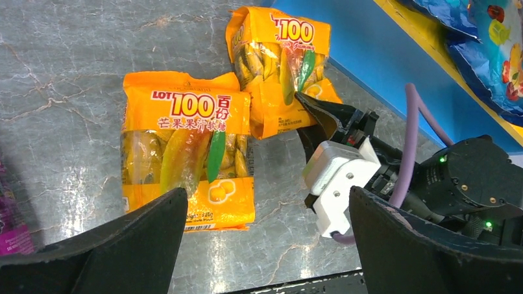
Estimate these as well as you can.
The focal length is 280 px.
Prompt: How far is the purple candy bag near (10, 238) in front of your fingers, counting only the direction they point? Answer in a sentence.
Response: In the gripper's forward direction, the gap from the tips to the purple candy bag measures 1.2cm.

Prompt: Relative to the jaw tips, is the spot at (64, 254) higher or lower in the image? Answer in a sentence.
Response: The spot at (64, 254) is lower in the image.

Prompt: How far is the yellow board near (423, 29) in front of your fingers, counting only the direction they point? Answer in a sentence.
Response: In the gripper's forward direction, the gap from the tips to the yellow board near (423, 29) measures 25.8cm.

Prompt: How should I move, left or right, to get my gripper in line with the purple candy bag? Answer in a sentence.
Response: With respect to the fingers, the purple candy bag is located on the left.

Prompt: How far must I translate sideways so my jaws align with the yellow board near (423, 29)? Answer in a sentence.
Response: Compared with the fingertips, the yellow board near (423, 29) sits off to the side by 19.3cm to the right.

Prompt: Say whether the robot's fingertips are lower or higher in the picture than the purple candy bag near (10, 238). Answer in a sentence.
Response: In the picture, the robot's fingertips appear higher than the purple candy bag near (10, 238).

